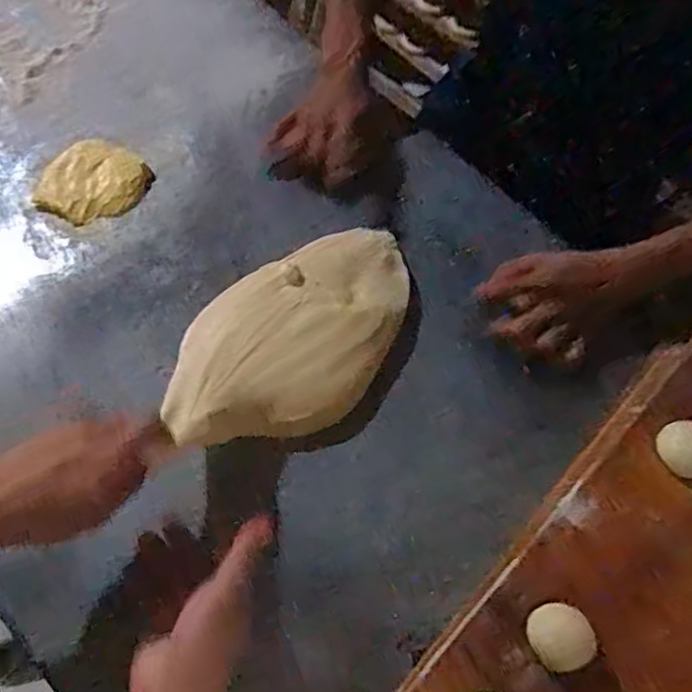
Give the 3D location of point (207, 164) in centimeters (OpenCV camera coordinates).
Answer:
(-14.9, -19.0, 64.9)

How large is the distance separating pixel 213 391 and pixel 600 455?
0.333 metres

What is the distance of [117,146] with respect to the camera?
62.8cm

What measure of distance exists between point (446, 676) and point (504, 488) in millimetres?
166

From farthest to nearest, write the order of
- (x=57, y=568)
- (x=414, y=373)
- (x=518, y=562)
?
(x=414, y=373) > (x=518, y=562) > (x=57, y=568)

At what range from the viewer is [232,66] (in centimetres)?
70.4

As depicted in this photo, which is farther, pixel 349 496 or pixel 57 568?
pixel 349 496

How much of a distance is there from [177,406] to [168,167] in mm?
294

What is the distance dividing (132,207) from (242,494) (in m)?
0.308

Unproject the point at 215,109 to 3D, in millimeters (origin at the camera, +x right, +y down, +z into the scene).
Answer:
(-149, -262, 689)

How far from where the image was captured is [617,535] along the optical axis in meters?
0.554

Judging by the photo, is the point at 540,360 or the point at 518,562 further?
the point at 540,360

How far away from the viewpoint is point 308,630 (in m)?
0.487

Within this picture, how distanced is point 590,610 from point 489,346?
0.765ft

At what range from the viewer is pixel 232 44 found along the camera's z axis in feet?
2.314

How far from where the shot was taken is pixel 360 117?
27.03 inches

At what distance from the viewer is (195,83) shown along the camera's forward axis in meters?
0.685

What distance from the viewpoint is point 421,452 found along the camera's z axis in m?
0.573

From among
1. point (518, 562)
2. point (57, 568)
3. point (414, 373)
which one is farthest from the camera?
point (414, 373)

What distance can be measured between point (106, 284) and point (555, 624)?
1.501 ft

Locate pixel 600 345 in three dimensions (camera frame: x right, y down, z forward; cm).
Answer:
(22.1, 0.1, 63.3)

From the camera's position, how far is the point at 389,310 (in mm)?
597
